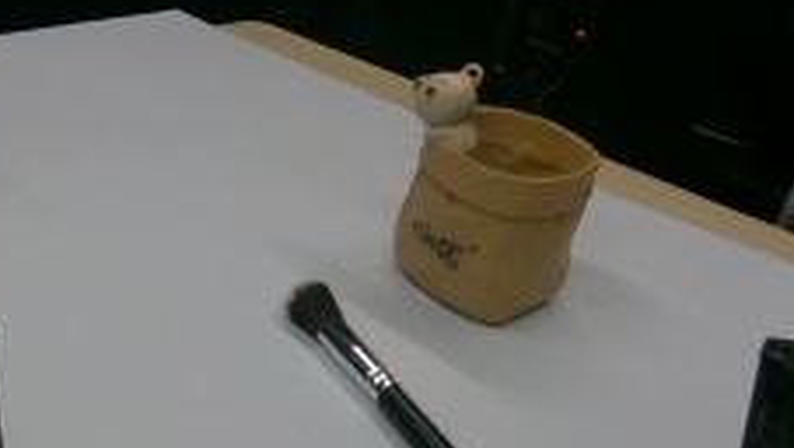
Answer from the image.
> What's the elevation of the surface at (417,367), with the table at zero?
0.0cm
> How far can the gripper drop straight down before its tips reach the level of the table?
13.7cm
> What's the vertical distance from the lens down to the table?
20.8cm
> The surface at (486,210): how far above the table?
5.8cm
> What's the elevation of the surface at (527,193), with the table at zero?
7.0cm
